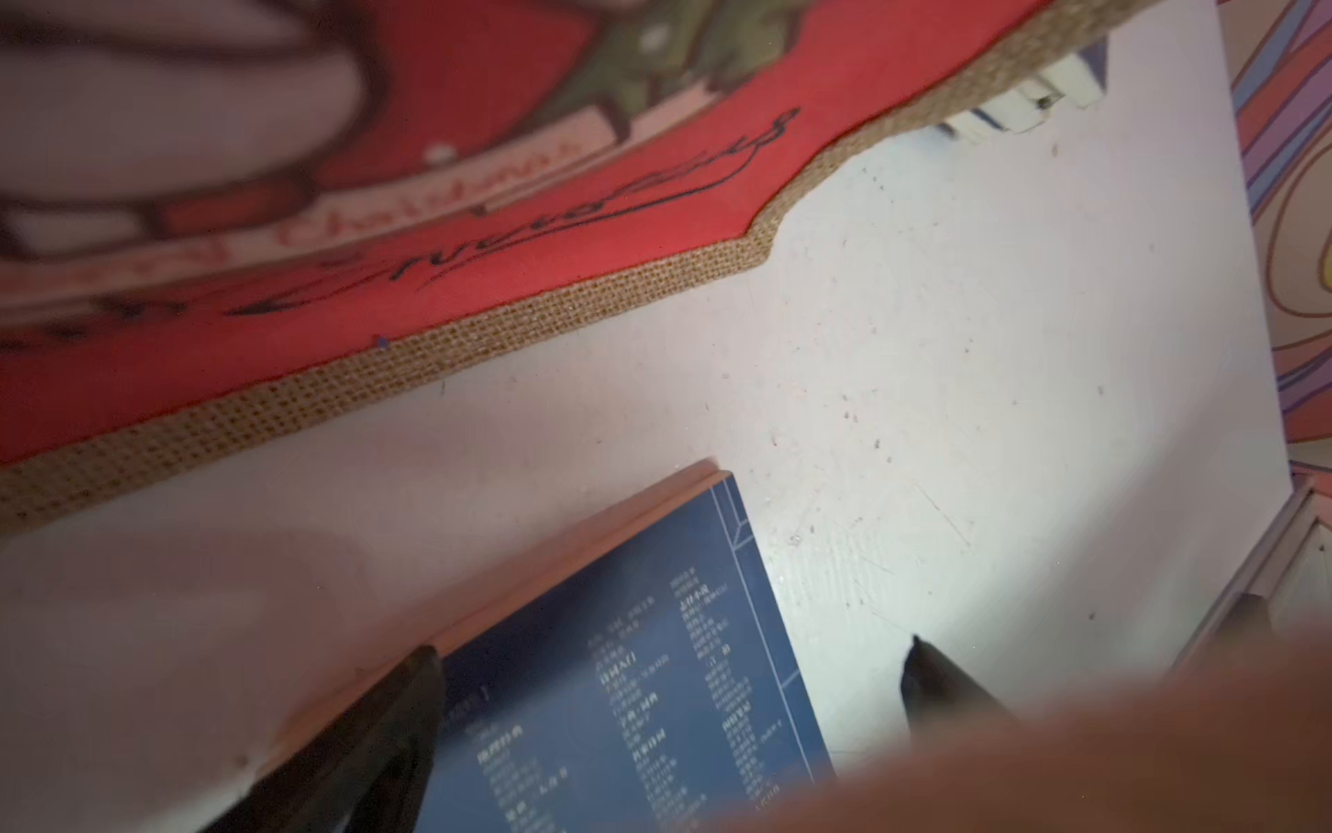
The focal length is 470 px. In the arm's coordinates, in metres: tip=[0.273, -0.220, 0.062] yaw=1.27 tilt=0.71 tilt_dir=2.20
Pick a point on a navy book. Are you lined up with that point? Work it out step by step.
Navy book: pixel (631, 716)
Spot straight below the gripper: (599, 609)
Error right in the image ~ 0.012 m
Error up in the image ~ -0.031 m
Image right, in the arm's axes = (cos(yaw), sin(yaw)) = (cos(1.27), sin(1.27)) = (0.296, 0.955)
Image up, in the arm's axes = (-sin(yaw), cos(yaw)) = (-0.955, 0.296)
Move = error right * image right + error up * image up = 0.012 * (0.296, 0.955) + (-0.031) * (-0.955, 0.296) = (0.033, 0.002) m
Target = tip + move = (0.273, -0.220) + (0.033, 0.002) = (0.306, -0.218) m
Distance to move = sqrt(0.033**2 + 0.002**2) = 0.033 m
Lined up (within 0.02 m)? 0.033 >= 0.02, so no
